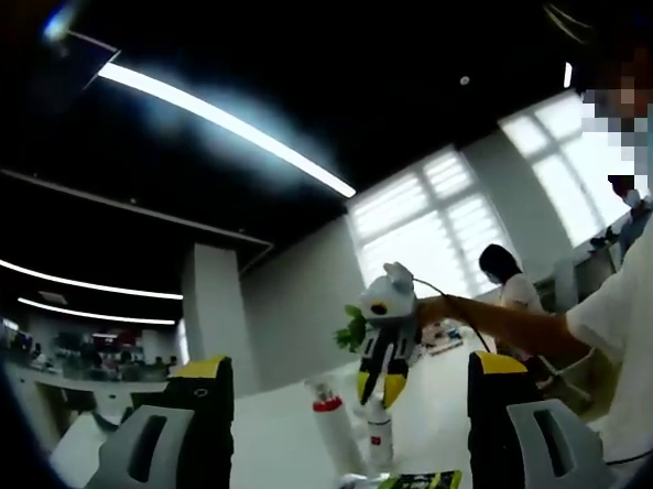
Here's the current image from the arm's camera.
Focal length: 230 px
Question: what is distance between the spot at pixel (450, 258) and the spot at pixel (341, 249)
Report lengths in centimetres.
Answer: 139.3cm.

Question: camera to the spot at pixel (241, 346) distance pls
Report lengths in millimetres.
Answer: 2980mm.

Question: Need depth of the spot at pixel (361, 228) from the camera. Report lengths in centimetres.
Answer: 297.6cm.

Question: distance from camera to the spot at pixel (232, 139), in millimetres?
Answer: 2136mm.

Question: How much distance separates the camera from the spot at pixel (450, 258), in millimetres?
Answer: 2203mm.

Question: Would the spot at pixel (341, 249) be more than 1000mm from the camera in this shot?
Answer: Yes.

